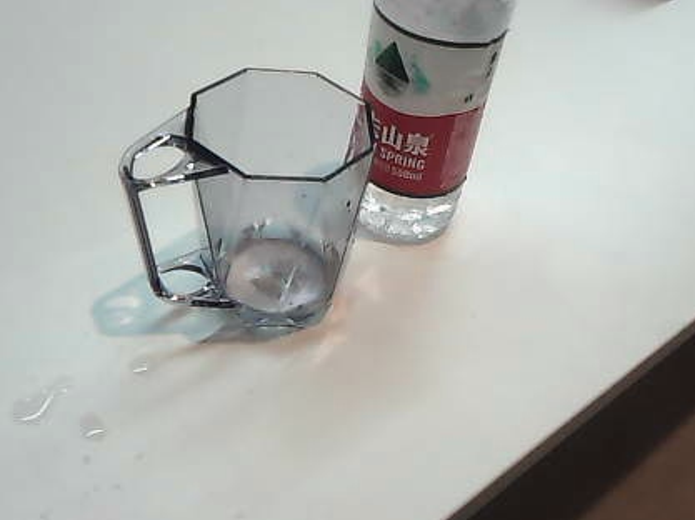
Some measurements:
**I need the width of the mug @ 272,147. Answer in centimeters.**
9.8 cm

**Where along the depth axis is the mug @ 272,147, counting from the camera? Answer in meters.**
0.357 m

